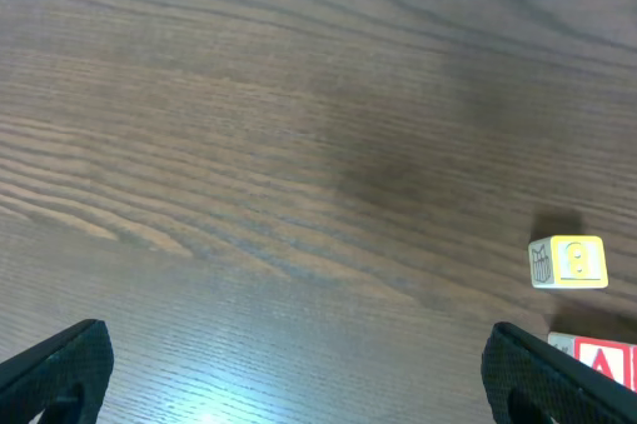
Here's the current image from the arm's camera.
The approach depth from the fingertips to the block at [567, 255] is about 129 mm.
In this image, the block at [567, 255] sits on the gripper's right.
